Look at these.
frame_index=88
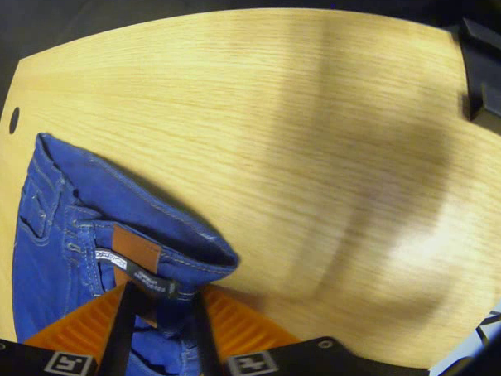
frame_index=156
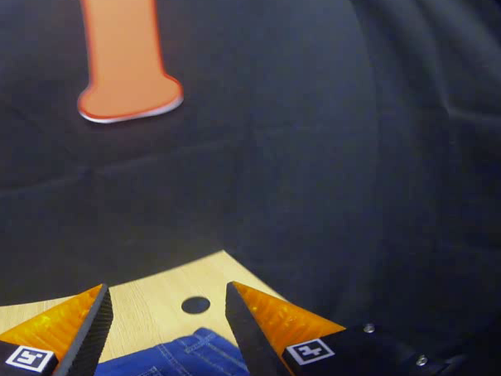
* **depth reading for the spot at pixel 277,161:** 21.4 inches
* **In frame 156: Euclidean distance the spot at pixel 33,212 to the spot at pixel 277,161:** 18.1 inches
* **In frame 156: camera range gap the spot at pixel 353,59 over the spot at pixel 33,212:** 6.7 inches
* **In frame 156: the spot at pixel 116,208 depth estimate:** 15.0 inches
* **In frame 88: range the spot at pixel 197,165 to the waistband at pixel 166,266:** 2.5 inches
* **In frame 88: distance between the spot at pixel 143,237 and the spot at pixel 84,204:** 3.4 inches
